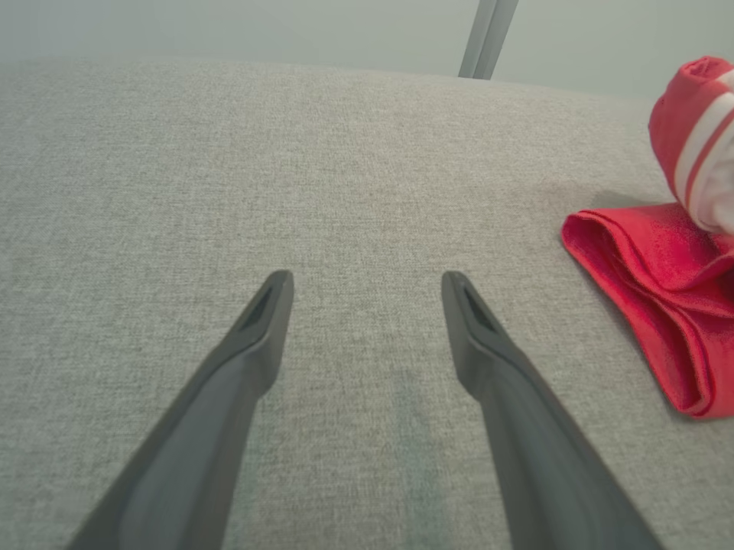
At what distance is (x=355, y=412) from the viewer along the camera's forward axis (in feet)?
0.406

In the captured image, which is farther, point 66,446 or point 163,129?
point 163,129

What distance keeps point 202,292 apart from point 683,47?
37.62 inches

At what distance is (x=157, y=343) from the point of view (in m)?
0.128

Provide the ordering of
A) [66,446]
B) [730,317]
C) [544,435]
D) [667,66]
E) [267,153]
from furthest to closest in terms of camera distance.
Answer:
1. [667,66]
2. [267,153]
3. [730,317]
4. [66,446]
5. [544,435]

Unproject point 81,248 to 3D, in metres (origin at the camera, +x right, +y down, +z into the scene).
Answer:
(-0.119, -0.011, 0.149)

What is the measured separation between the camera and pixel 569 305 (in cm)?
16.2

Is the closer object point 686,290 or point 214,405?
point 214,405

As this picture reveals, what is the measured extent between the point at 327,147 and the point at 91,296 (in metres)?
0.143

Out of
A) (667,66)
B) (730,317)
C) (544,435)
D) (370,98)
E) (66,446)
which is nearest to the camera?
(544,435)

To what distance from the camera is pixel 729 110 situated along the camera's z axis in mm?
137

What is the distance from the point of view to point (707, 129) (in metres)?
0.144

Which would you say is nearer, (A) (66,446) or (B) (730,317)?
(A) (66,446)

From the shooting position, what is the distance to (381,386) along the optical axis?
0.427 ft

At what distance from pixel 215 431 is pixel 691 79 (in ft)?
0.698

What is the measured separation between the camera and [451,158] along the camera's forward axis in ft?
0.736

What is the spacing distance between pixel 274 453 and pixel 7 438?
8.1 cm

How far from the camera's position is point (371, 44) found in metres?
0.593

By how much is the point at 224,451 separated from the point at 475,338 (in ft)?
0.180

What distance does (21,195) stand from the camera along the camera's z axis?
166mm

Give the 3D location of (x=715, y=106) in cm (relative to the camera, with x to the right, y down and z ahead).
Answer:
(13.7, -6.6, 14.1)

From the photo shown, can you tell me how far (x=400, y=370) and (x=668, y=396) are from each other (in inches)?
4.02

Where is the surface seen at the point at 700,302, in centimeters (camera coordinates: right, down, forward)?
(13.5, 1.1, 15.0)
